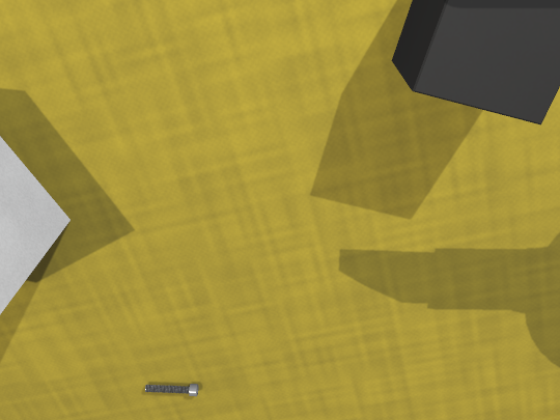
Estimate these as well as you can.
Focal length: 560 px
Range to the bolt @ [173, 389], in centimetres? Around 22.0cm.
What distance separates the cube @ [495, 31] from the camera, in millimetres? About 126mm from the camera.
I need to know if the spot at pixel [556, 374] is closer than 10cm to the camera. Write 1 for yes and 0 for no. 0
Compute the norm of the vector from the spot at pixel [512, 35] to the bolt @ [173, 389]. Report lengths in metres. The distance is about 0.172m.
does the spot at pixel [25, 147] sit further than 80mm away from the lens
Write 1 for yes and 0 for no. 1
